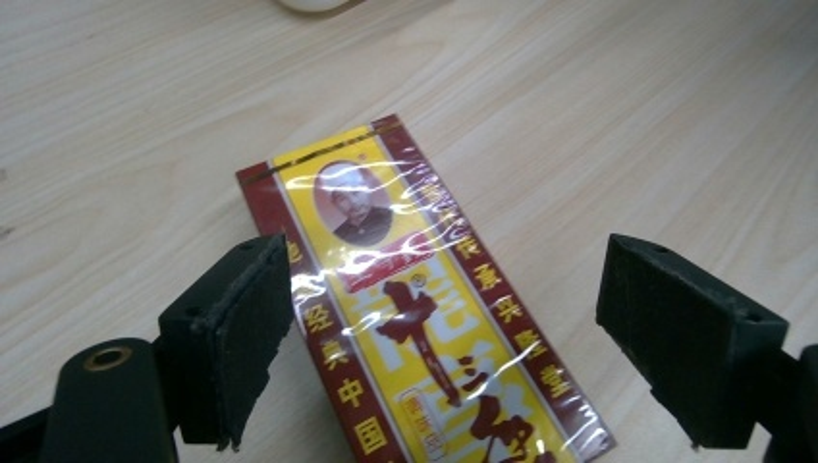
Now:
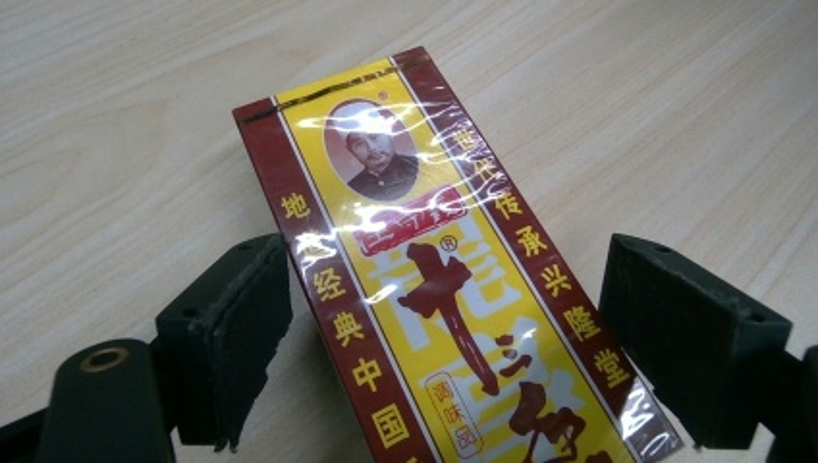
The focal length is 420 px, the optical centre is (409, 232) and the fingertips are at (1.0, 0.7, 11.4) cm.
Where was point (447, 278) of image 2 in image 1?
[417, 310]
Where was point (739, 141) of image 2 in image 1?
[672, 184]
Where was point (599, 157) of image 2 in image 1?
[551, 201]
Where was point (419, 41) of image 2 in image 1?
[395, 105]
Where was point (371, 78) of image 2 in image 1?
[353, 142]
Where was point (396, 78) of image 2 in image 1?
[374, 141]
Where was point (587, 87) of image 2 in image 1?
[541, 141]
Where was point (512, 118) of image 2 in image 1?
[475, 170]
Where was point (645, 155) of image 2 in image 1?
[592, 197]
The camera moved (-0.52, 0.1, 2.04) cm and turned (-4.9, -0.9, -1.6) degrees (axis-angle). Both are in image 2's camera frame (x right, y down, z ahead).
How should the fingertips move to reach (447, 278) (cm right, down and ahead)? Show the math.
Match in image 1: (417, 310)
Lens distortion: small
Without the rotation = (417, 310) rotated by (4.9, 0.9, 1.6) degrees = (422, 274)
Disparity in x = 422 - 447 = -25 px
Pixels from centre = 422 - 409 = 13 px
Depth = (focal length * move right - pixels from centre * move ahead) / disparity = (420 * (-0.52) - 13 * 2.04) / (-25) = (-218.4 - 26.52) / (-25) = -244.92 / (-25) = 9.8 cm
Right of the camera = (x - centre x) * depth / focal length = (447 - 409) * 9.8 / 420 = 0.9 cm
Down from the camera = (y - centre y) * depth / focal length = (278 - 232) * 9.8 / 420 = 1.1 cm
From the fingertips = (right, down, depth) - fingertips = (0.9, 1.1, 9.8) - (1.0, 0.7, 11.4) = (-0.1, 0.4, -1.6) cm
Between the fingers? yes
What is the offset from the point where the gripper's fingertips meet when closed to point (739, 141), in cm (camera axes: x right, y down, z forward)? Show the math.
Match in image 1: (672, 184)
Lens distortion: small
Without the rotation = (672, 184) rotated by (4.9, 0.9, 1.6) degrees = (687, 154)
Disparity in x = 687 - 739 = -52 px
Pixels from centre = 687 - 409 = 278 px
Depth = (focal length * move right - pixels from centre * move ahead) / disparity = (420 * (-0.52) - 278 * 2.04) / (-52) = (-218.4 - 567.12) / (-52) = -785.52 / (-52) = 15.1 cm
Right of the camera = (x - centre x) * depth / focal length = (739 - 409) * 15.1 / 420 = 11.9 cm
Down from the camera = (y - centre y) * depth / focal length = (141 - 232) * 15.1 / 420 = -3.3 cm
From the fingertips = (right, down, depth) - fingertips = (11.9, -3.3, 15.1) - (1.0, 0.7, 11.4) = (10.9, -4.0, 3.7) cm
Between the fingers? no
